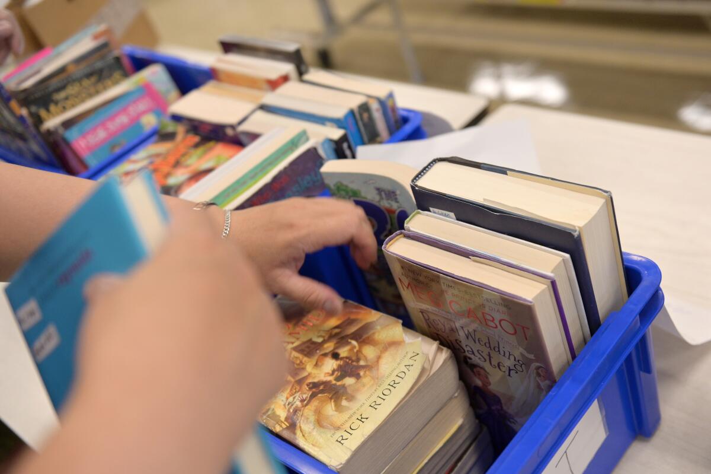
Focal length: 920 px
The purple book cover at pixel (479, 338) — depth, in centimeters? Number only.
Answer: 70.3
